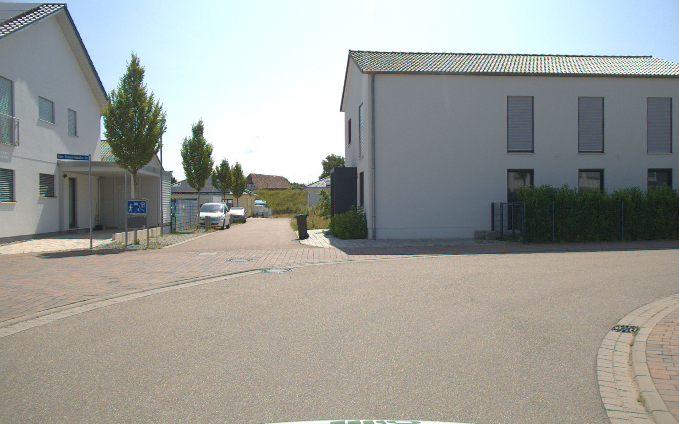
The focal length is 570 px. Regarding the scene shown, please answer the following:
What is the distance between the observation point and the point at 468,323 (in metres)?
7.67

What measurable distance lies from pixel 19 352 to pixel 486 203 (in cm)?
1835

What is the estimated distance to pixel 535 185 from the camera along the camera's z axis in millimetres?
21840

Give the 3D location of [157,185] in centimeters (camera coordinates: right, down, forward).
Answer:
(-965, -114, 2947)

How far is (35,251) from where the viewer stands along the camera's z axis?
1802 cm

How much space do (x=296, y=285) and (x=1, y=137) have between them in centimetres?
1417

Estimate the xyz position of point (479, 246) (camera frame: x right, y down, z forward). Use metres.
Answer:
(4.28, 1.16, 18.15)

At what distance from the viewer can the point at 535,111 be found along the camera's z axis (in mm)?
21835

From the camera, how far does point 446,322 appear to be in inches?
296

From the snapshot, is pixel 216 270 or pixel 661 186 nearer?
pixel 216 270

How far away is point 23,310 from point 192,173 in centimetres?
2756

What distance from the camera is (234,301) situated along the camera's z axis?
905 cm

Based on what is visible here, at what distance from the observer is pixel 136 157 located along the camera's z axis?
19978 mm

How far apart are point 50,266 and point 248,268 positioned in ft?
15.6

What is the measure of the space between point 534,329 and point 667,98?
63.5 feet

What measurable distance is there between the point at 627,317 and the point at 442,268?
556cm

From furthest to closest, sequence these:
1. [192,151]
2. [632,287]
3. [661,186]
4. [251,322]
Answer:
[192,151], [661,186], [632,287], [251,322]

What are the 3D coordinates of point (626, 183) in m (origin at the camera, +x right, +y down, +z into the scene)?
(11.06, -0.95, 22.43)

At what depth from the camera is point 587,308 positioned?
8.77 m

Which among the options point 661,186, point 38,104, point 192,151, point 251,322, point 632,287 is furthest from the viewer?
point 192,151

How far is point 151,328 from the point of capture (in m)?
7.01

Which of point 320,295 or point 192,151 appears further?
point 192,151

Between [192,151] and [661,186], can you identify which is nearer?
[661,186]
